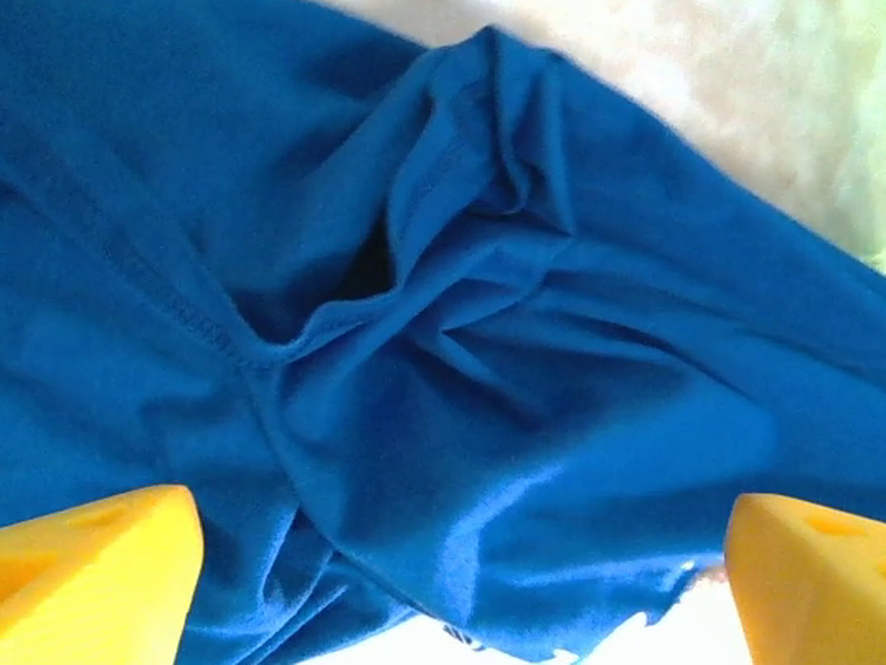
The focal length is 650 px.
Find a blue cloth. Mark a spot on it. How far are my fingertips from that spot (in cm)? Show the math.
Where the fingertips would meet: at (463, 524), depth ~ 9.4 cm
Blue cloth: at (466, 352), depth ~ 20.5 cm
Forward = object depth - fingertip depth = 20.5 - 9.4 = 11.1 cm
Right of the fingertips ~ 0.2 cm
Down from the fingertips ~ -1.4 cm
Total distance = sqrt(forward**2 + right**2 + down**2) = sqrt(11.1**2 + 0.2**2 + (-1.4)**2) = 11.2 cm
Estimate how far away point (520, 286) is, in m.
0.218
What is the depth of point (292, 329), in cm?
18.5
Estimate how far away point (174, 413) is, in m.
0.176
